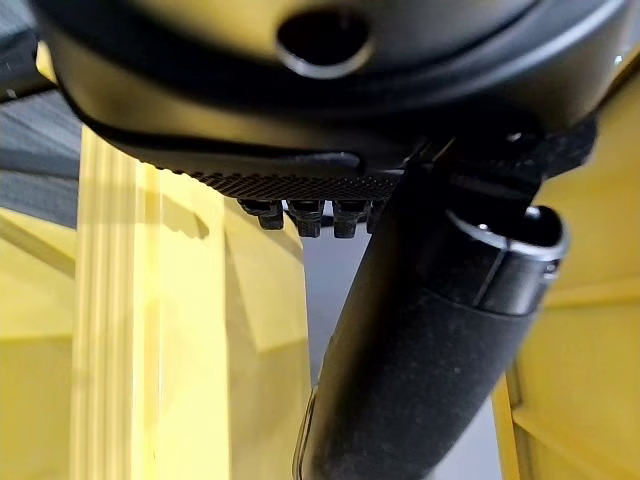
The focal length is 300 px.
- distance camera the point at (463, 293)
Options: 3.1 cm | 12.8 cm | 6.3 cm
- 6.3 cm
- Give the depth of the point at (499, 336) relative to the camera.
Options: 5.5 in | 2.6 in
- 2.6 in
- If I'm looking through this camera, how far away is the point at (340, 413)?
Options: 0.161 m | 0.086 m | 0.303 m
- 0.086 m
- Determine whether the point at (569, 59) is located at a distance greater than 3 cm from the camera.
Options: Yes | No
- Yes
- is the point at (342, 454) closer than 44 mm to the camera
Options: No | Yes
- No
